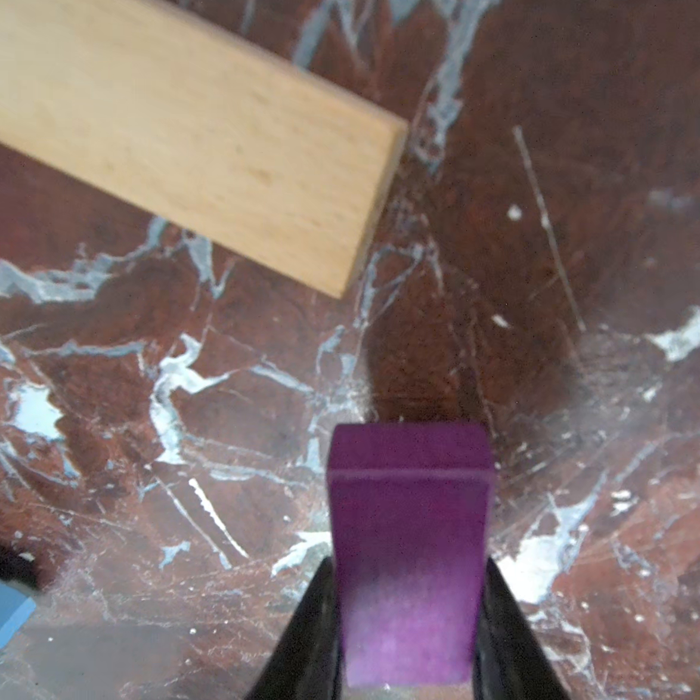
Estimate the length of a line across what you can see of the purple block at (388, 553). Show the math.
True size ≈ 2.7 cm
Edge pixels: (334, 555), (485, 552)
Size in pixels = √((485 - 334)² + (555 - 552)²) = 151 px
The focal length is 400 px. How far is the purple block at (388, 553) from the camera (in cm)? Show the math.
Depth = focal length × true size / size in pixels = 400 × 2.7 / 151 = 7.2 cm
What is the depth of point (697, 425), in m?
0.080
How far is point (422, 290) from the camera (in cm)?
7.6
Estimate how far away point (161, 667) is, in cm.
17.7
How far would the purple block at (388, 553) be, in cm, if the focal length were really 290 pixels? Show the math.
Depth = focal length × true size / size in pixels = 290 × 2.7 / 151 = 5.2 cm
